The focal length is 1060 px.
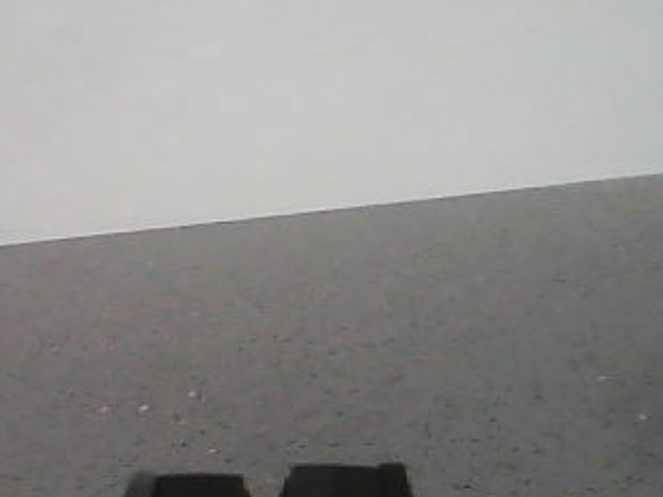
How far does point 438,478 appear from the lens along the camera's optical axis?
360 millimetres

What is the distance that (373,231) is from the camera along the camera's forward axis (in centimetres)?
62.9

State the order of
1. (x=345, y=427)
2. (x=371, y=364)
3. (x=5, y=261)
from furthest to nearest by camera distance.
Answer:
(x=5, y=261), (x=371, y=364), (x=345, y=427)

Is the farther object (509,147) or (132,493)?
(509,147)

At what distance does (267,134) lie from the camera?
2.216ft

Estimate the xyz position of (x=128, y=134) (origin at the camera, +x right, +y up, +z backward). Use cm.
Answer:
(-12.9, 7.2, -67.3)

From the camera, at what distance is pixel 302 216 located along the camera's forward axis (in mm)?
678

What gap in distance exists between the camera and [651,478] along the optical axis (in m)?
0.349

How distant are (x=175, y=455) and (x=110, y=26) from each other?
34.3 centimetres

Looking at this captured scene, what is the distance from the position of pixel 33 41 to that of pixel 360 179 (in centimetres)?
22.2

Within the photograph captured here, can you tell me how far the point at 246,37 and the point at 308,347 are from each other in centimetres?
25.3

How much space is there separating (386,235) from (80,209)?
8.16 inches

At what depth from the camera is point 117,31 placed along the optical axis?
65.3 centimetres

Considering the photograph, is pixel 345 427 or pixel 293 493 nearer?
pixel 293 493

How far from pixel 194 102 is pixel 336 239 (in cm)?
13.3

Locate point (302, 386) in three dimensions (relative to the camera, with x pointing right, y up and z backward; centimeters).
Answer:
(-1.2, -5.8, -44.1)

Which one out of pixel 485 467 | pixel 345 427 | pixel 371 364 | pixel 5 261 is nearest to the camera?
pixel 485 467

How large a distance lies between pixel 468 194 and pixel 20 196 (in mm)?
289

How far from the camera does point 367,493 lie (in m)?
0.103

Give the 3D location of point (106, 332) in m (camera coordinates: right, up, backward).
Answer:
(-0.111, -0.042, -0.522)

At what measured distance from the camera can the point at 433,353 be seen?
1.508 feet

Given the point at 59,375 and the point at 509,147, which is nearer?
the point at 59,375

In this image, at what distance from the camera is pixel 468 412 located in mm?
405
